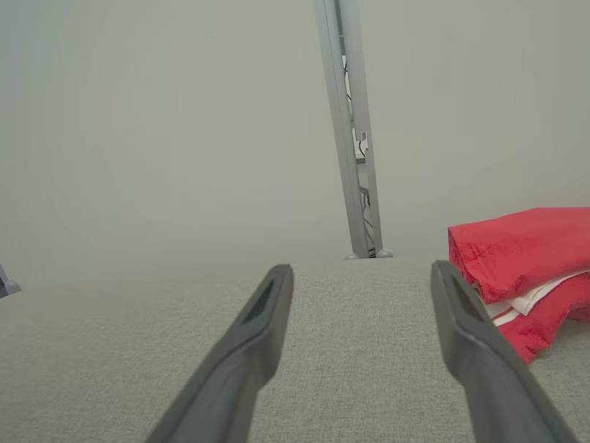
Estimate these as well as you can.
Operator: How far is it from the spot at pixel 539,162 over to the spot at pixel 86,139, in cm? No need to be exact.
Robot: That's roughly 91 centimeters.
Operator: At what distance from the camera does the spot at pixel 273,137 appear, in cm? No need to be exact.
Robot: About 72 centimeters.
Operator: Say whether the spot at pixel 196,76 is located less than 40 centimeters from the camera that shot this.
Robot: no
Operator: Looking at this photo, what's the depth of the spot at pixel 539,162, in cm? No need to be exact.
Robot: Looks like 60 centimeters.
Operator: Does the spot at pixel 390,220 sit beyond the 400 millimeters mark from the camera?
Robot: yes
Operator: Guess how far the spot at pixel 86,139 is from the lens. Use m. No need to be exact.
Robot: The spot at pixel 86,139 sits about 0.82 meters away.
